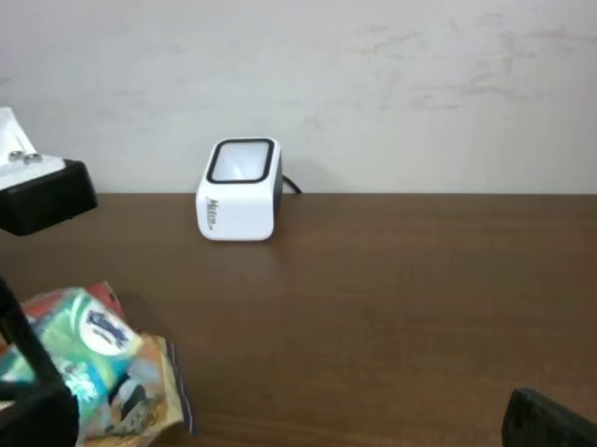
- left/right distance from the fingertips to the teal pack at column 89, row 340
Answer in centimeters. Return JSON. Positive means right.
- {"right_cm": -11}
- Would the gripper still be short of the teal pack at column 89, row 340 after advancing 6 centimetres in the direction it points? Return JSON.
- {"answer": true}
